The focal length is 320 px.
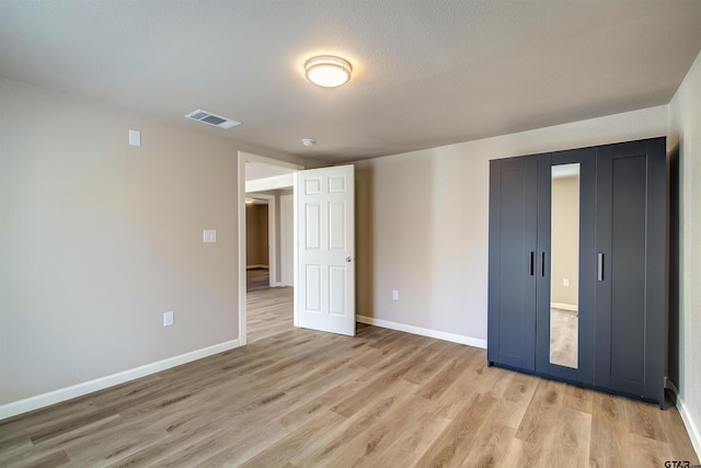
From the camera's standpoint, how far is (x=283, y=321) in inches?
186

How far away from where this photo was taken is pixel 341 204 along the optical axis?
13.6 feet

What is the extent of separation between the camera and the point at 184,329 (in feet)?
10.6

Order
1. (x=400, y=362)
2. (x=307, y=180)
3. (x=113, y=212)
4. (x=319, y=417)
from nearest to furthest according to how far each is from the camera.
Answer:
(x=319, y=417) < (x=113, y=212) < (x=400, y=362) < (x=307, y=180)

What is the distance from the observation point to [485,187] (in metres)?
3.58

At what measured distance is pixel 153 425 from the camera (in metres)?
2.17

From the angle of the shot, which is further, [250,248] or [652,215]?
[250,248]

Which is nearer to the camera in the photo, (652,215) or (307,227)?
(652,215)

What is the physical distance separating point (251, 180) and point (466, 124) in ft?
17.0

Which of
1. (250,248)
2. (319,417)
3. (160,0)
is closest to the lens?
(160,0)

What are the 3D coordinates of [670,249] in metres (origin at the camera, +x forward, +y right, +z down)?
(2.58, 2.55, 0.12)

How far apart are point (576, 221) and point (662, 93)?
42.6 inches

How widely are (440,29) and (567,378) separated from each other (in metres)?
2.85

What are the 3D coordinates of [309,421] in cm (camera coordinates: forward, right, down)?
(221, -28, 128)

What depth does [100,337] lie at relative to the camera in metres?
2.66

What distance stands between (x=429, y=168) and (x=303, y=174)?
1.66m

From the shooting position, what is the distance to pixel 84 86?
2.32m

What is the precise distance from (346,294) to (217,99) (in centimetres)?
258

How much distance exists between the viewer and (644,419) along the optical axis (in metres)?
2.23

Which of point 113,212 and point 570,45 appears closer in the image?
point 570,45

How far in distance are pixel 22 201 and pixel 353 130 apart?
2.68 metres

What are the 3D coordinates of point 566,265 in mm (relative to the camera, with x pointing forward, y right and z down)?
(2748, 1834, 269)

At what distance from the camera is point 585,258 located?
2.67 meters
